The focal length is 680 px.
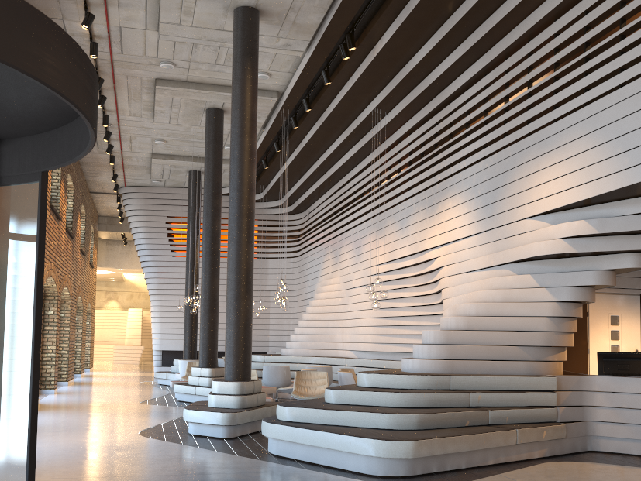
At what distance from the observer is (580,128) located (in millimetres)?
7799

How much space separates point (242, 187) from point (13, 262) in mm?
4854

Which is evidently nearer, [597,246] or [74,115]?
[74,115]

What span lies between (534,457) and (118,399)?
9.24 m

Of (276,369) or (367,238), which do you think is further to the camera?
(367,238)

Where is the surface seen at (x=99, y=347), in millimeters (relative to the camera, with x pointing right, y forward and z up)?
(-12496, 38113, -6043)

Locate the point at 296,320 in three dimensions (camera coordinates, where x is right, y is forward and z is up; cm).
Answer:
(-75, 2131, -251)

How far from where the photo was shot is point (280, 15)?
10266mm

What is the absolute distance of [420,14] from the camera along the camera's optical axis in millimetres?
9663

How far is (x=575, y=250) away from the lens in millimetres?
7927

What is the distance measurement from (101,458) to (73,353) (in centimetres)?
1293

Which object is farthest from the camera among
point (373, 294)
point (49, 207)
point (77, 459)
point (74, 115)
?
point (49, 207)

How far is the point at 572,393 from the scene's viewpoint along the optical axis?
8124 mm

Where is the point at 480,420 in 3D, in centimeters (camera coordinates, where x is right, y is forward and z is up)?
(175, 738, -198)

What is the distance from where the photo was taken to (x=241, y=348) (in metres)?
9.28

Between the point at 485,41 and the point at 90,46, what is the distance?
620 cm

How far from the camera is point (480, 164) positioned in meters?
10.1

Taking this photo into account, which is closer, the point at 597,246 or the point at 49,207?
the point at 597,246

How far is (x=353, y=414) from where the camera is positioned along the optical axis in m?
7.06

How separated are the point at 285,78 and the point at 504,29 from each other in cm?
482

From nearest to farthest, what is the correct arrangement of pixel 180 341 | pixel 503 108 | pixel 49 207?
1. pixel 503 108
2. pixel 49 207
3. pixel 180 341

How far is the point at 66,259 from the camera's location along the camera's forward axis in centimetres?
1653

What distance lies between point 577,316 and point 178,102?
8.99m
